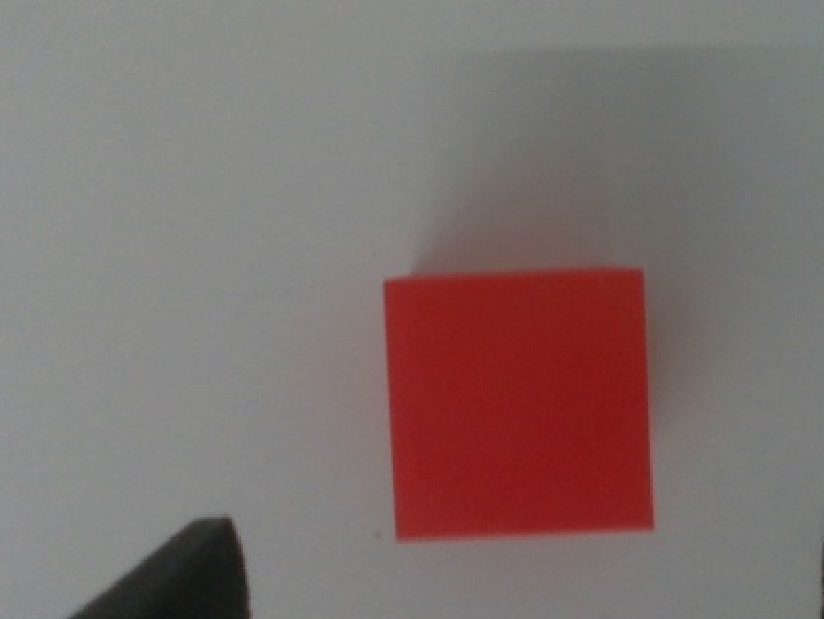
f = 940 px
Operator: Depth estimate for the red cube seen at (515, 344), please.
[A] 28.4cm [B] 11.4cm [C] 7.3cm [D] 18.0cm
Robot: [D]
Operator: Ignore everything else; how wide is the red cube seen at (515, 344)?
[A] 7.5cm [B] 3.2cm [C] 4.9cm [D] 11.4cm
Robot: [C]
